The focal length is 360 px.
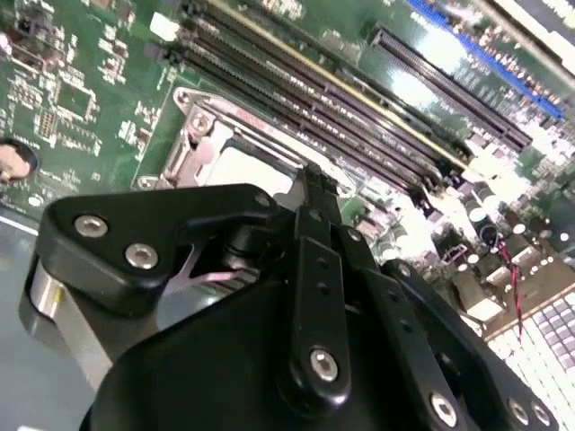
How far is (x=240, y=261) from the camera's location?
10.9 centimetres

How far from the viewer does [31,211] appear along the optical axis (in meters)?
0.211

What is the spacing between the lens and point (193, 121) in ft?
0.547

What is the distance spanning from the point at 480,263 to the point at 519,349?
0.165 ft

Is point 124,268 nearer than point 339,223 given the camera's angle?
Yes

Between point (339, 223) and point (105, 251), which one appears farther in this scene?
point (339, 223)

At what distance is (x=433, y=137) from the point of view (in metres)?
0.149

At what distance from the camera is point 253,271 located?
114 mm

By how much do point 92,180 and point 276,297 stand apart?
0.159 m

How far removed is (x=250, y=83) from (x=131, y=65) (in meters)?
0.054

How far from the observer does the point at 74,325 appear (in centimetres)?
7.0

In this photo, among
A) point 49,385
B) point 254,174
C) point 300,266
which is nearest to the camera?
point 300,266

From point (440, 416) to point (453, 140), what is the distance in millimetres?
138

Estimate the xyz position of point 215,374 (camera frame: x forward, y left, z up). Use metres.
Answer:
(0.059, 0.012, -0.027)

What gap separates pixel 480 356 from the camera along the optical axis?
0.289 ft

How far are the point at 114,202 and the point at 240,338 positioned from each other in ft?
0.139

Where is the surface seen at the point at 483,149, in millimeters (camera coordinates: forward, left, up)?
(173, -97, 31)

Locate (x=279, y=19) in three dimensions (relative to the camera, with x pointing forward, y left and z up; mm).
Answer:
(144, 2, 79)

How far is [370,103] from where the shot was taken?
0.431 feet

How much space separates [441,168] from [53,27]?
187 millimetres

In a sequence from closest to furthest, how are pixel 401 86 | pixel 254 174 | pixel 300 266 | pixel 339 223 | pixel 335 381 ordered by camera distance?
pixel 335 381, pixel 300 266, pixel 339 223, pixel 401 86, pixel 254 174

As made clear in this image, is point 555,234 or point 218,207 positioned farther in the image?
point 555,234

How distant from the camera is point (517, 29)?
8.3 cm
